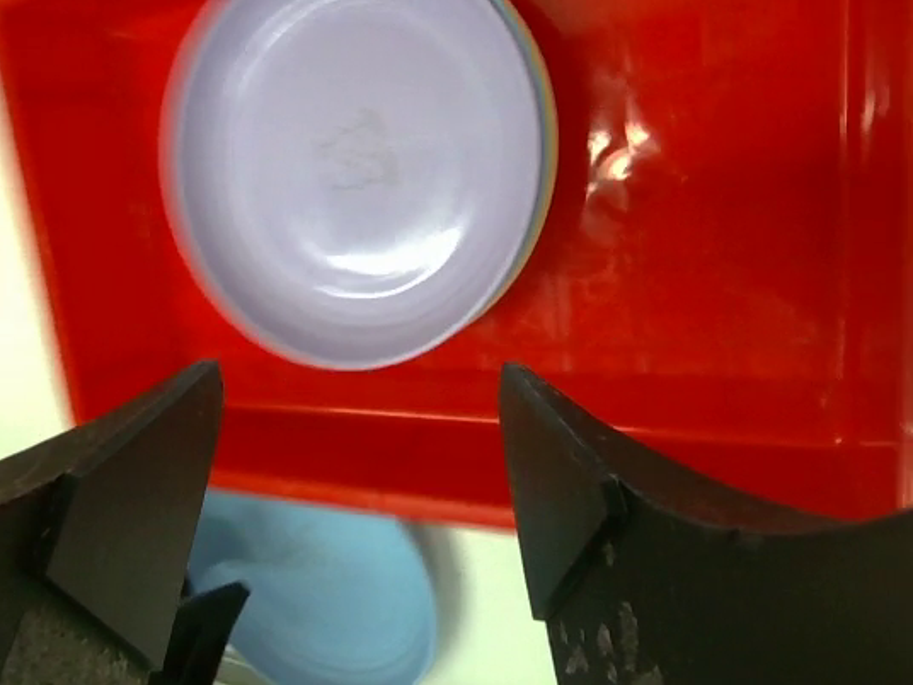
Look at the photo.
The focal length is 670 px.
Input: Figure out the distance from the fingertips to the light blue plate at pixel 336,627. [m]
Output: 0.380
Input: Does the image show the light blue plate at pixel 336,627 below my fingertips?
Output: yes
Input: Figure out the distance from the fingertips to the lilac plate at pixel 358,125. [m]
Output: 0.193
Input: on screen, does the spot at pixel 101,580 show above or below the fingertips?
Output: below
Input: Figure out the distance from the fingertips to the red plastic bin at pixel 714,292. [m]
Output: 0.216
